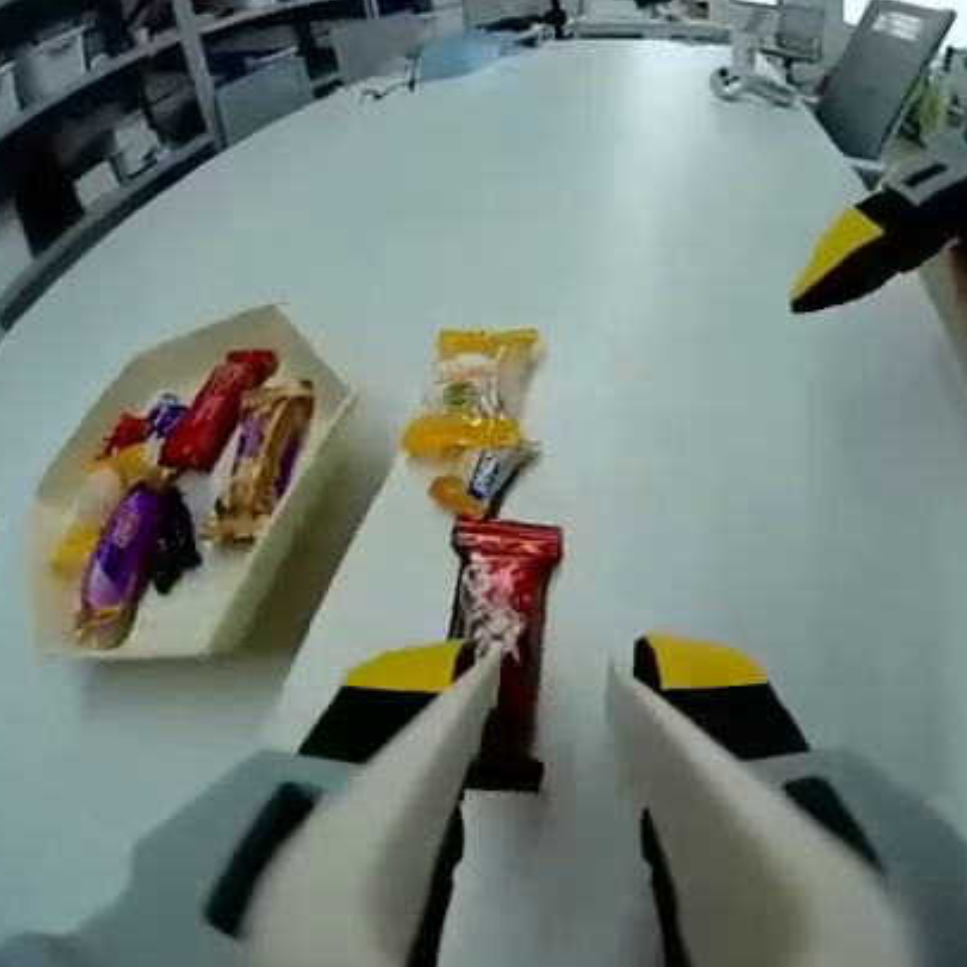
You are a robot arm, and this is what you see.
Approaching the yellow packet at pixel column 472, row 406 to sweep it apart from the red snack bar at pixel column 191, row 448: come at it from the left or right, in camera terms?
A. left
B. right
A.
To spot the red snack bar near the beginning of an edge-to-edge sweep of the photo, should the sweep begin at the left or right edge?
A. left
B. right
A.
